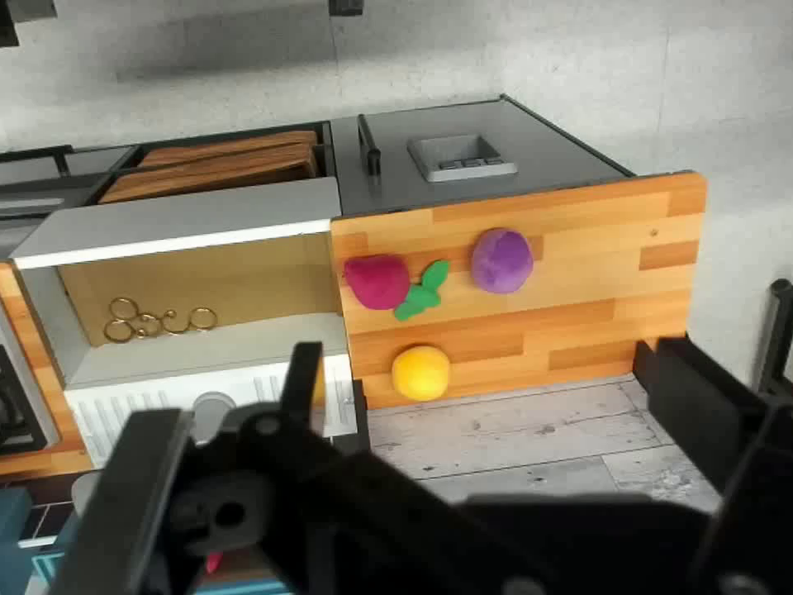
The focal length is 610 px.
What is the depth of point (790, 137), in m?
1.240
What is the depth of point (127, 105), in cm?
107.9
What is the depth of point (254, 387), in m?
0.712
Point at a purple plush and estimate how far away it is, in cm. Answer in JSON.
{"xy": [500, 263], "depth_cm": 62.5}
